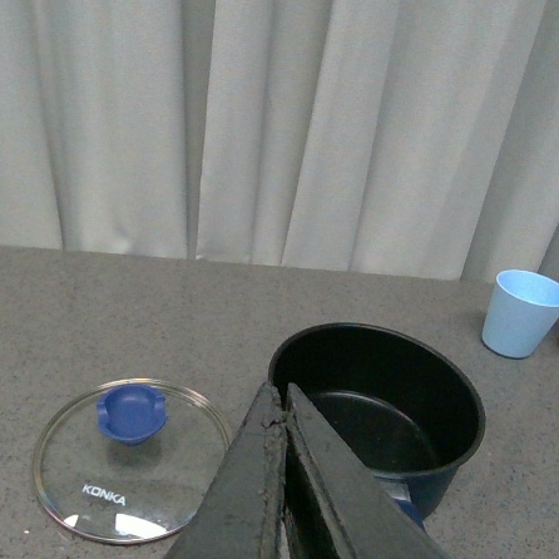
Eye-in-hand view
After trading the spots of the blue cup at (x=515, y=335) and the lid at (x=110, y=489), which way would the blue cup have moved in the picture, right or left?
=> Left.
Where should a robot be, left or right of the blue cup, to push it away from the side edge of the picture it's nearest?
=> Right.
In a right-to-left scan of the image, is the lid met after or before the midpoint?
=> After.
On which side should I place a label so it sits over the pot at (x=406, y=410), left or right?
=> Right.
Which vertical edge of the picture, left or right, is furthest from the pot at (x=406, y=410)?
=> Left.
